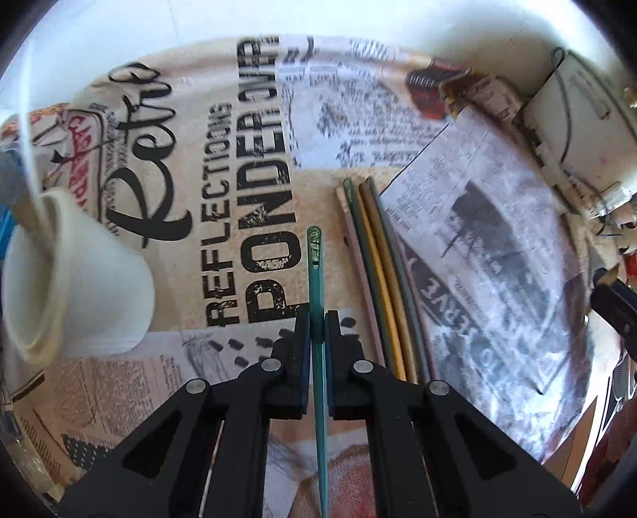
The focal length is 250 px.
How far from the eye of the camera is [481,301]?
0.168m

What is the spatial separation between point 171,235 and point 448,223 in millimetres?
218

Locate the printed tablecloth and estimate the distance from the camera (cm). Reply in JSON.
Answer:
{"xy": [239, 179], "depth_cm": 17.4}

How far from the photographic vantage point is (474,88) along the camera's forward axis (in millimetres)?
237

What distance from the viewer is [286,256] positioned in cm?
16.1

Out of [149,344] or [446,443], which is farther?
[149,344]

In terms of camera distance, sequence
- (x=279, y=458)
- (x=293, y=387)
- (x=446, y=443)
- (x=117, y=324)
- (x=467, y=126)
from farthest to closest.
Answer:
(x=467, y=126)
(x=279, y=458)
(x=117, y=324)
(x=293, y=387)
(x=446, y=443)

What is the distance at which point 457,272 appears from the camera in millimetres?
172

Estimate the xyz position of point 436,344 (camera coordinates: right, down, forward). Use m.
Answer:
(0.085, 0.063, 0.155)

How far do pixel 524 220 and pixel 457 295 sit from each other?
14.8cm

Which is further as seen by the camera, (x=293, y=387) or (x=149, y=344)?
(x=149, y=344)

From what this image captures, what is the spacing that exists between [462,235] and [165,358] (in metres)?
0.245

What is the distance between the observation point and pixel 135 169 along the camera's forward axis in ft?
0.551

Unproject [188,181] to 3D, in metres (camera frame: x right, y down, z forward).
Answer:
(-0.104, -0.060, 0.170)

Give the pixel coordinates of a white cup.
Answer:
[80, 287]

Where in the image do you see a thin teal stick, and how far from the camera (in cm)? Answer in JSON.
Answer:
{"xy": [317, 275], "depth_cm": 11.0}

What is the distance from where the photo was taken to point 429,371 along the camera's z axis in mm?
148

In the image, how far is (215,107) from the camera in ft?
0.643

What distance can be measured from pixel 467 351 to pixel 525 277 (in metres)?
0.110

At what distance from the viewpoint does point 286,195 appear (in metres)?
0.175
